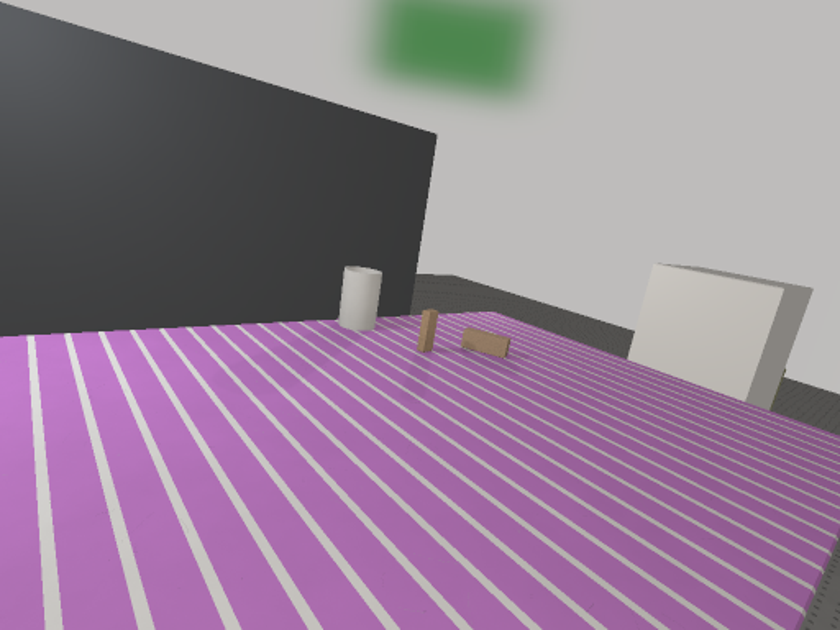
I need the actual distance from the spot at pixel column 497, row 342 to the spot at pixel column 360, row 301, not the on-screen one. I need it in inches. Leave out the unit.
9.0

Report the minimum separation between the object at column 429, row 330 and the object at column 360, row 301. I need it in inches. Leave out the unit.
4.1

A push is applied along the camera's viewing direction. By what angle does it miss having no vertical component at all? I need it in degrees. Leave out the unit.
13

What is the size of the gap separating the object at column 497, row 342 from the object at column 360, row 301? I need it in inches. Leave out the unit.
5.9

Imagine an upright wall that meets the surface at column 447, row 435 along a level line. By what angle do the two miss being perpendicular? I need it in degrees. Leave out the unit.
0

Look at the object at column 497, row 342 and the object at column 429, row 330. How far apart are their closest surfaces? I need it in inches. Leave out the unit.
2.5

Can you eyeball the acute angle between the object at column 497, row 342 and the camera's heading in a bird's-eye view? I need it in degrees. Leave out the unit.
68

